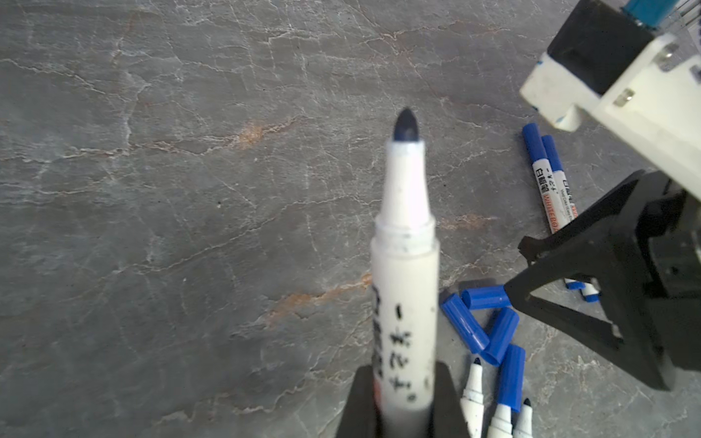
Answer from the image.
camera-to-uncapped white pen near (403, 264) distance: 6.1 cm
the point at (570, 106)/the point at (125, 252) farther from lens: the point at (125, 252)
deeper of the point at (142, 148) and the point at (358, 72): the point at (358, 72)
